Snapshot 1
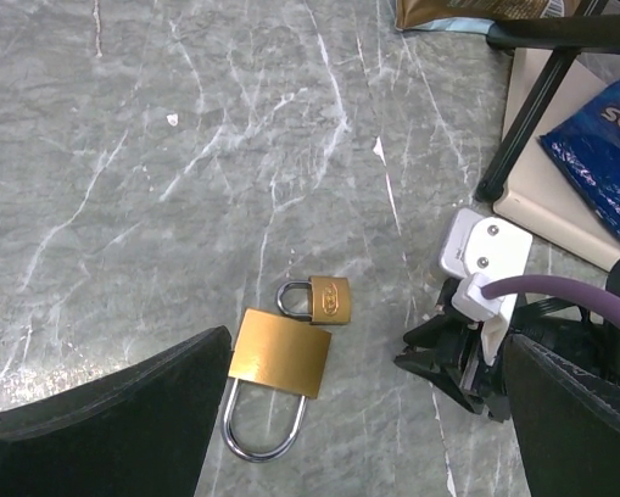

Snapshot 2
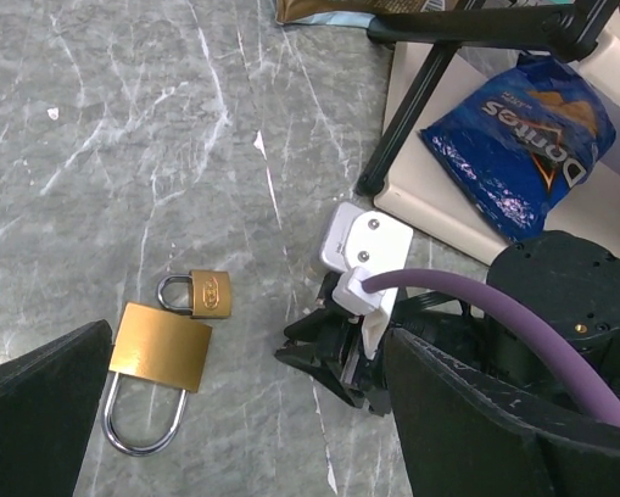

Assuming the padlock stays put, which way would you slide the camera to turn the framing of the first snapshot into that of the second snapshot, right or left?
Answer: Right.
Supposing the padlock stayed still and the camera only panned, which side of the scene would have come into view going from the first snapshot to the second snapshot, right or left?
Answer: Right.
